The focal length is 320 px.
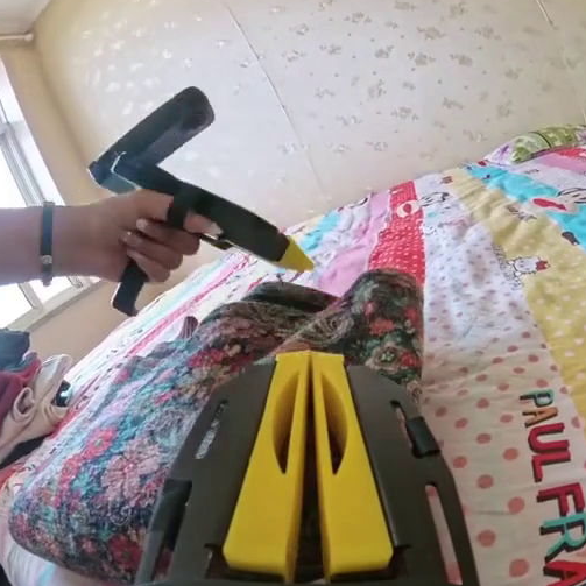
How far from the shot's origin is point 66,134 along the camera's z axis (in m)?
1.982

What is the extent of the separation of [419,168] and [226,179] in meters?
1.041

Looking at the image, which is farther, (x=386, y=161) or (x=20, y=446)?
(x=386, y=161)

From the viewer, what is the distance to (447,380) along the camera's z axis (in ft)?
0.759

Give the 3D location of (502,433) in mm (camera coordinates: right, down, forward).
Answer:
(127, 78, 158)

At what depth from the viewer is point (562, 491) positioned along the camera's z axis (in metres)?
0.104

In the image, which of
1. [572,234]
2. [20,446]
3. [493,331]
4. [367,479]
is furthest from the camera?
[20,446]

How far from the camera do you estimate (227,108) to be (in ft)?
5.483

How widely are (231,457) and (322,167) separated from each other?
1.736m

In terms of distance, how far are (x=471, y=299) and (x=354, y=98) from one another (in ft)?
4.872

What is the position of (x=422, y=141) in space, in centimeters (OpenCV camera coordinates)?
(60.1, -75.0, 144.4)

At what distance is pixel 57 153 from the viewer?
75.02 inches

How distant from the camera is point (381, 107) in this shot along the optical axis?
1.445 metres

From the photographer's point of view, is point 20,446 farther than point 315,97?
No

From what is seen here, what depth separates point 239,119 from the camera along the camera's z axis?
1.679m

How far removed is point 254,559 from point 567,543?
5.54 inches

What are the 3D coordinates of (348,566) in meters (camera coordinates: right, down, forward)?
(0.011, 0.051, 0.047)

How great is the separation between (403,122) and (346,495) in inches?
67.24

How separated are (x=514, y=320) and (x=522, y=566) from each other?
236mm

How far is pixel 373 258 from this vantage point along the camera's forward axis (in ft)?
2.157

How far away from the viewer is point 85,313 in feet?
5.955

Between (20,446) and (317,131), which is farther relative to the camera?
(317,131)

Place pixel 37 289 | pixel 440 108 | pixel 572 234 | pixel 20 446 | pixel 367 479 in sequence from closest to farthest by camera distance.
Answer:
pixel 367 479 < pixel 572 234 < pixel 20 446 < pixel 440 108 < pixel 37 289
